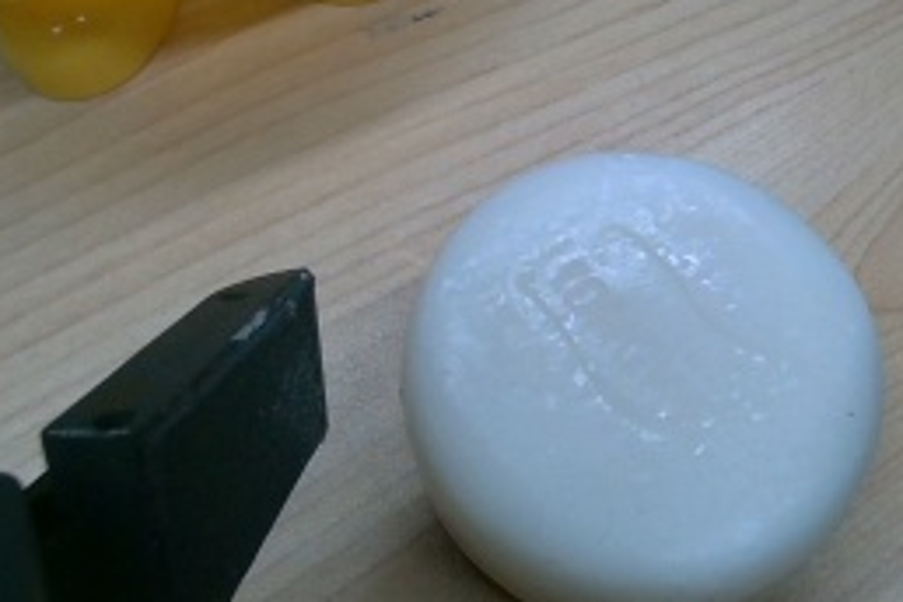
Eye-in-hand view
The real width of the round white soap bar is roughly 5.9 centimeters.
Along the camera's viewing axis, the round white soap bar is 9.6 centimeters out.
